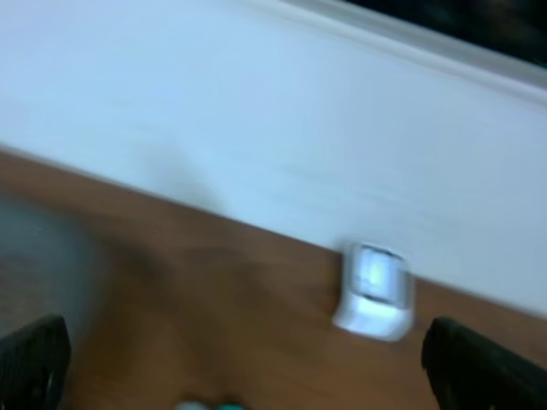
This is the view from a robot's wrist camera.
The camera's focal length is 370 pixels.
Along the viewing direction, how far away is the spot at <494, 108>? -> roughly 48 centimetres
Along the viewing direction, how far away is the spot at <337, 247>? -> roughly 69 centimetres
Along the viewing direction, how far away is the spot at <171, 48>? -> roughly 47 centimetres
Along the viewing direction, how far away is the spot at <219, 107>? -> roughly 52 centimetres
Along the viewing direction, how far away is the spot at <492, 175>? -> roughly 54 centimetres
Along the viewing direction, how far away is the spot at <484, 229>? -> roughly 61 centimetres
